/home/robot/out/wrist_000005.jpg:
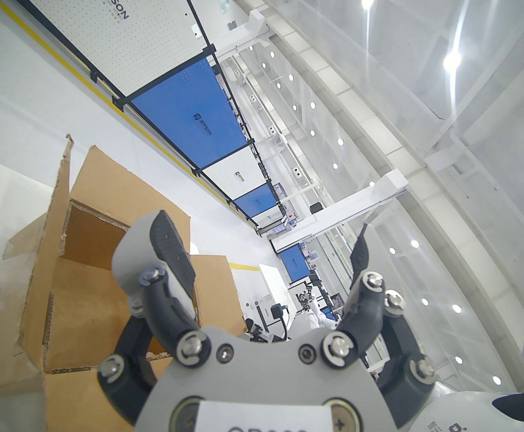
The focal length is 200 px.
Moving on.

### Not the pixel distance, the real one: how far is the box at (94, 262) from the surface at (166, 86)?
Close to 2.32 m.

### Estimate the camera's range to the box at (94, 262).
Roughly 0.41 m.

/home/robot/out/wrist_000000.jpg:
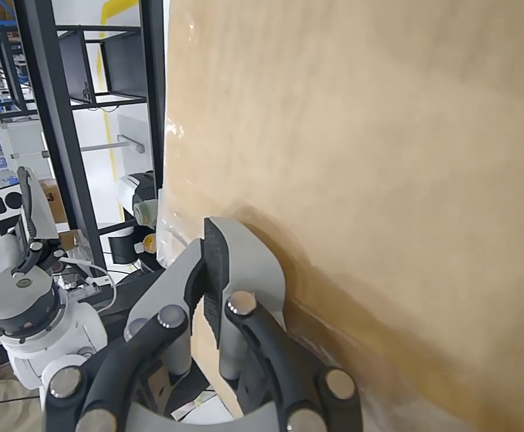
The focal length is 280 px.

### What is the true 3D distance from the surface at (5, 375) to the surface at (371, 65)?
Around 0.98 m, point to point.

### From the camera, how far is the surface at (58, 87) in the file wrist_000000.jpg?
Its depth is about 0.44 m.

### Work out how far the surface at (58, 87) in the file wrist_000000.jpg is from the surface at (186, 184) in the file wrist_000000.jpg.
Around 0.48 m.

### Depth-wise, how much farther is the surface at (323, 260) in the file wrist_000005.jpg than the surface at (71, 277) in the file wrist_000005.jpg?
Close to 7.21 m.

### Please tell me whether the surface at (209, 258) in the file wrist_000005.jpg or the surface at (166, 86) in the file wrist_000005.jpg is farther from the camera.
Farther: the surface at (166, 86) in the file wrist_000005.jpg

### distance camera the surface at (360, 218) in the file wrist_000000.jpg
Around 0.08 m.

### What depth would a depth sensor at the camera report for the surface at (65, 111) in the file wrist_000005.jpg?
Close to 1.27 m.

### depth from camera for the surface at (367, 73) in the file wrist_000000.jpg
The camera is 0.07 m from the surface at (367, 73) in the file wrist_000000.jpg.

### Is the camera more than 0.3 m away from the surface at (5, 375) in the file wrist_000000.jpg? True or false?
True.

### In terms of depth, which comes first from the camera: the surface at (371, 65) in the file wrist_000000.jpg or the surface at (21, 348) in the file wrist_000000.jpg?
Should be the surface at (371, 65) in the file wrist_000000.jpg.

